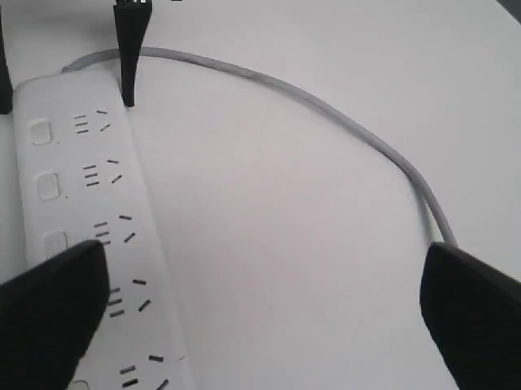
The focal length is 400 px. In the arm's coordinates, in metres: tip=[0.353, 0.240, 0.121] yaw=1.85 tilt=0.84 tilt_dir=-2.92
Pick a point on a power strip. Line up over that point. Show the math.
Power strip: pixel (84, 190)
Spot straight below the gripper: (242, 337)
Error right in the picture ≈ -0.100 m
Error up in the picture ≈ 0.079 m
Picture right, in the arm's axes = (cos(yaw), sin(yaw)) = (cos(1.85), sin(1.85)) = (-0.276, 0.961)
Picture up, in the arm's axes = (-sin(yaw), cos(yaw)) = (-0.961, -0.276)
Move = error right × picture right + error up × picture up = -0.100 × (-0.276, 0.961) + 0.079 × (-0.961, -0.276) = (-0.048, -0.118) m
New position = tip + move = (0.353, 0.240) + (-0.048, -0.118) = (0.305, 0.122) m
Distance to move = √((-0.048)² + (-0.118)²) = 0.127 m
Lined up already (within 0.02 m)? 0.127 ≥ 0.02, so no
